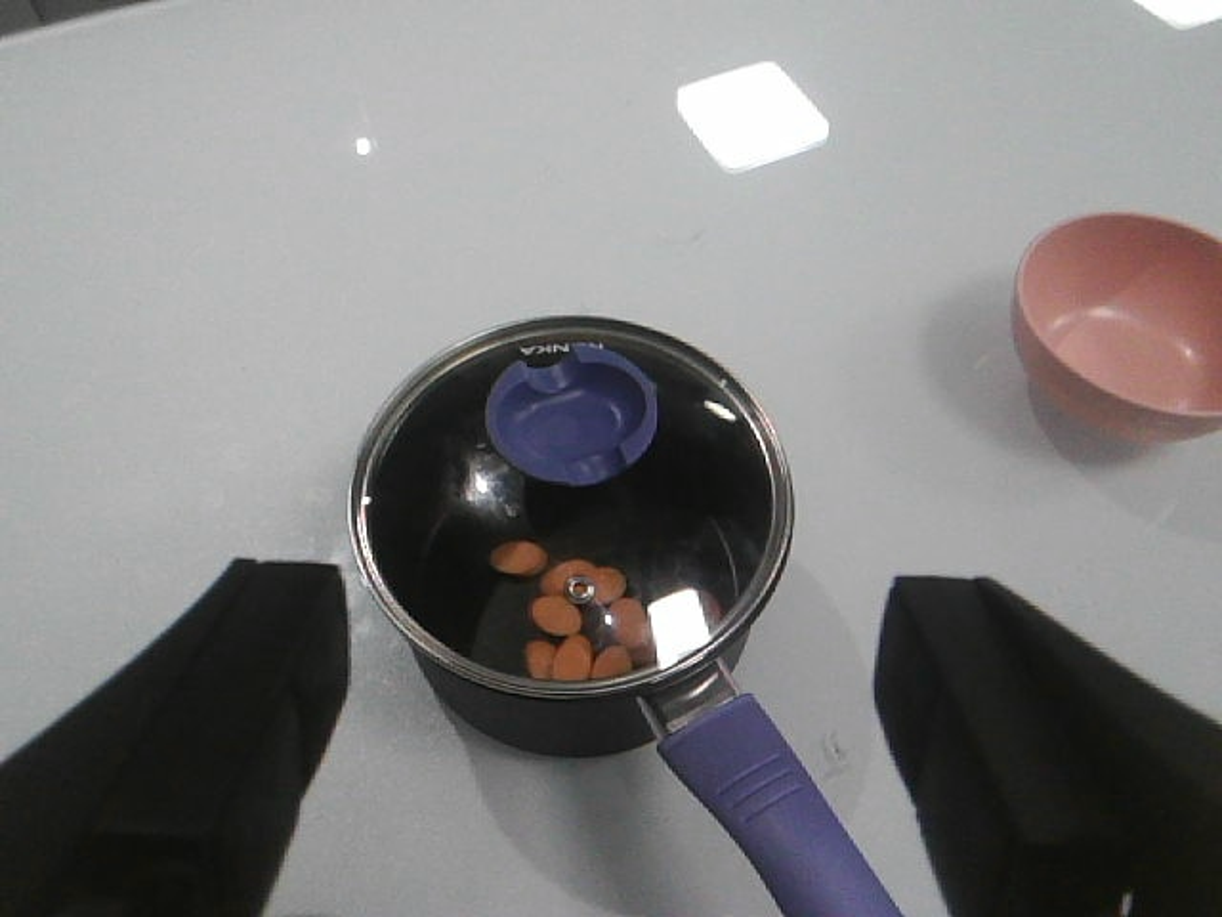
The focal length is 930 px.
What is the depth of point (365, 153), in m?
0.631
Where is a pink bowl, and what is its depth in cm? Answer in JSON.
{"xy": [1117, 291], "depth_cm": 51.5}
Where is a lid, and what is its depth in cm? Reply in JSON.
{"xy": [617, 467], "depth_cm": 32.8}
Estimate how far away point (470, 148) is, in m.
0.636
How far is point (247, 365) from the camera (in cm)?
52.2
